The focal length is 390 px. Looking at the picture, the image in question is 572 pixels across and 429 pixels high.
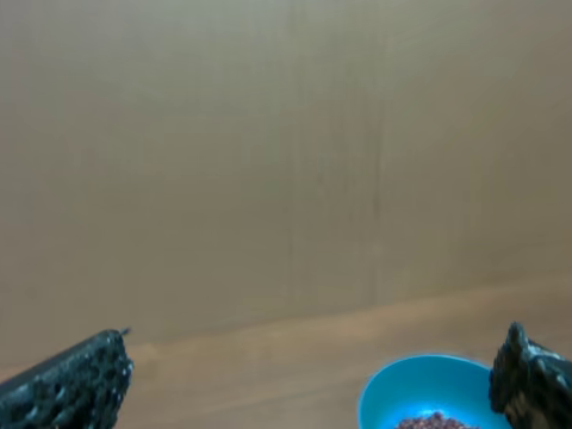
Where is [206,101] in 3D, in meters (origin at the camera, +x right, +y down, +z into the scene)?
(-0.104, -0.150, 0.526)

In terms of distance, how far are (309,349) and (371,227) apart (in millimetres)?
219

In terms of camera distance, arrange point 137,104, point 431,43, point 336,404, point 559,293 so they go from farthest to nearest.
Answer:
point 559,293 → point 431,43 → point 137,104 → point 336,404

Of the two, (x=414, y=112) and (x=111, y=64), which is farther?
(x=414, y=112)

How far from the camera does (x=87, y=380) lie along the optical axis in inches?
3.29

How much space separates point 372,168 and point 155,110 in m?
0.323

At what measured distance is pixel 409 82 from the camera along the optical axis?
0.572 meters

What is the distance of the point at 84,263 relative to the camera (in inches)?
22.09

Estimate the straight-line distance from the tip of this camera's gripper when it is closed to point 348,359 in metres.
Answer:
0.491

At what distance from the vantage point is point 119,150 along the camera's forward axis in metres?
0.523

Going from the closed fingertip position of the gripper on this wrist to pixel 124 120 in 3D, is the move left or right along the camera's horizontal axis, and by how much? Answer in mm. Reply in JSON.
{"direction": "left", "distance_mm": 212}

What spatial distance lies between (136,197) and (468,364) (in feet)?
1.512

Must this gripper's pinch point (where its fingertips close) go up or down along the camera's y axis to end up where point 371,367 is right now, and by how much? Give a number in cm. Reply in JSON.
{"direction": "down", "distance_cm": 17.9}

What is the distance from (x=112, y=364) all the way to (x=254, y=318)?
57.0 cm

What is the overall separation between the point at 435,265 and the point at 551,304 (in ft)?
0.680

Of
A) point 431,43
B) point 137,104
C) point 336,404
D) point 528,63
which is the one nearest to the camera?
point 336,404

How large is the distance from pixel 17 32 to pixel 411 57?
50.0 cm

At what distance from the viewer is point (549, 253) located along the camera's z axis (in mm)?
744

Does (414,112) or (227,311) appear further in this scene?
(227,311)

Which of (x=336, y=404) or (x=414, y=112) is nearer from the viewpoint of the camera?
(x=336, y=404)

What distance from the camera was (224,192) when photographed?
0.569m

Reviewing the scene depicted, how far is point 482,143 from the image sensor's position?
0.630 m

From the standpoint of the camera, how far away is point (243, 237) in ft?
1.958

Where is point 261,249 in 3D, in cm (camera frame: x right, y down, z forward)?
(-3.6, 5.5, 61.0)

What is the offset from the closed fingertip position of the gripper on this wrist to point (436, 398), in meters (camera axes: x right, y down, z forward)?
(0.155, 0.165, 0.307)

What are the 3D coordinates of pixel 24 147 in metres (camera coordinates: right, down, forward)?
(-0.319, -0.083, 0.500)

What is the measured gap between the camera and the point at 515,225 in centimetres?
70.1
